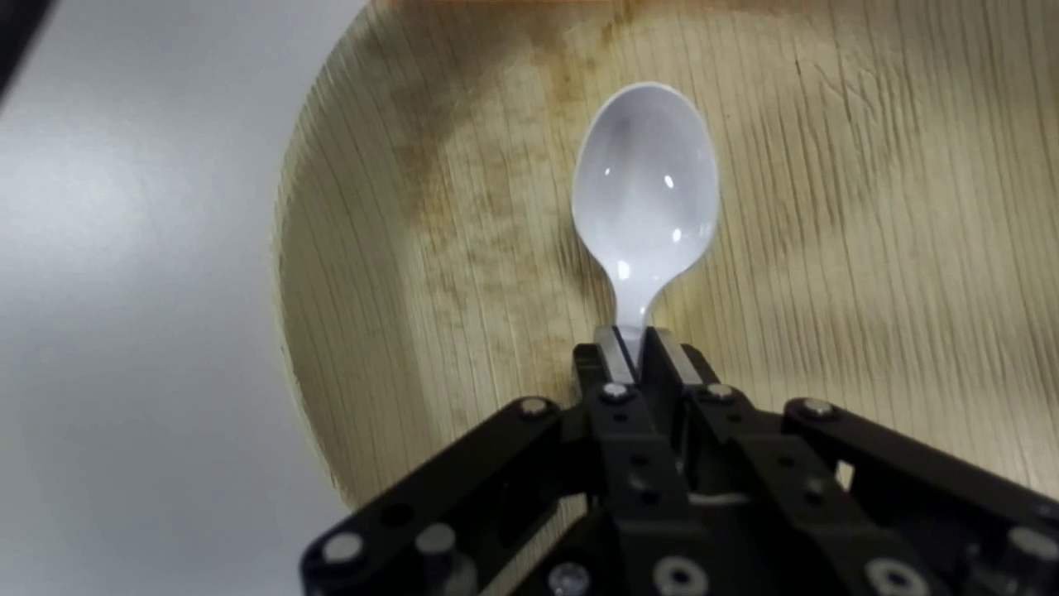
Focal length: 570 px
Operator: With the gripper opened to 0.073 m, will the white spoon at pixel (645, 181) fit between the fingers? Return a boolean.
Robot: true
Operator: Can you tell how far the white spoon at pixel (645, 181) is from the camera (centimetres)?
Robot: ~16.7 cm
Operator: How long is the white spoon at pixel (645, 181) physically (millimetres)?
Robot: ~69 mm
